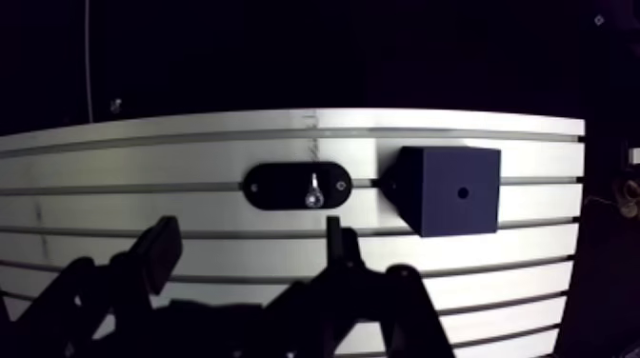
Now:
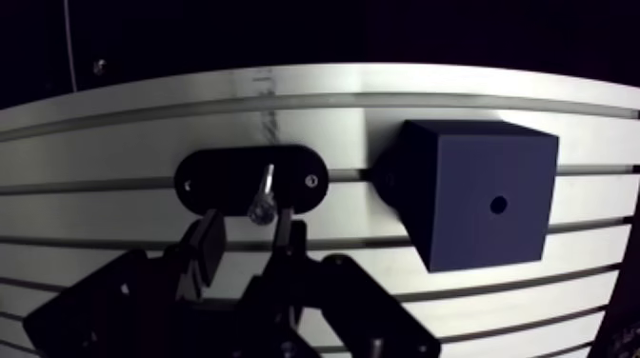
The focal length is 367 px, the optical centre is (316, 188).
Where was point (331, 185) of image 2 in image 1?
[353, 189]
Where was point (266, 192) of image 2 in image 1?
[315, 187]
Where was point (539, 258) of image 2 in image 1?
[494, 231]
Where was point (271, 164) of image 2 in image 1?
[314, 173]
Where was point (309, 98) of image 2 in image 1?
[339, 130]
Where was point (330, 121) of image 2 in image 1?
[353, 146]
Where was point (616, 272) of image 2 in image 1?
[571, 262]
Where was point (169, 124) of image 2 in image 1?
[240, 144]
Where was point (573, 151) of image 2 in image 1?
[523, 167]
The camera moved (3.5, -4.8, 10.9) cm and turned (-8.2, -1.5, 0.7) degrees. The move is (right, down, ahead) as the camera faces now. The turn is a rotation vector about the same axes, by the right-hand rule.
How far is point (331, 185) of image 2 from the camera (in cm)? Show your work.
Match in image 1: (353, 189)
Lens distortion: small
Without the rotation = (353, 189) rotated by (8.2, 1.5, -0.7) degrees = (363, 136)
Parallax in y = 136 - 185 = -49 px
Pixels from centre = 136 - 188 = -52 px
Depth = (focal length · move down - pixels from centre · move ahead) / parallax = (367 · (-4.8) - (-52) · 10.9) / (-49) = (-1761.6 - (-566.8)) / (-49) = -1194.8 / (-49) = 24.4 cm
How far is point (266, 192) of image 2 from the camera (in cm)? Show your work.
Match in image 1: (315, 187)
Lens distortion: small
Without the rotation = (315, 187) rotated by (8.2, 1.5, -0.7) degrees = (324, 134)
Parallax in x = 324 - 266 = 58 px
Pixels from centre = 324 - 316 = 8 px
Depth = (focal length · move right - pixels from centre · move ahead) / parallax = (367 · 3.5 - 8 · 10.9) / 58 = (1284.5 - 87.2) / 58 = 1197.3 / 58 = 20.6 cm
